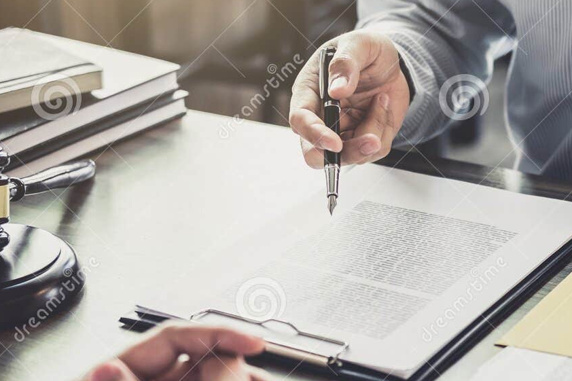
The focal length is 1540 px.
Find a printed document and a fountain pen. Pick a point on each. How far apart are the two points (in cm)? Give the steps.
Printed document: pixel (384, 263), depth ≈ 108.6 cm
Fountain pen: pixel (333, 124), depth ≈ 118.5 cm
Gap in the image plane ≈ 11.1 cm
Depth gap = 118.5 - 108.6 = 9.9 cm
Distance = √(gap in the image plane² + depth gap²) = √(11.1² + 9.9²) = 14.9 cm
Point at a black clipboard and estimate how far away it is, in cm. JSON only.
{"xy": [368, 375], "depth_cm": 96.5}
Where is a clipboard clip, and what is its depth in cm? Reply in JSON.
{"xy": [274, 336], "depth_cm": 100.0}
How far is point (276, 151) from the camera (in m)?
1.335
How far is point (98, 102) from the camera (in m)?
1.329
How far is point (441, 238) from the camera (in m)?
1.126
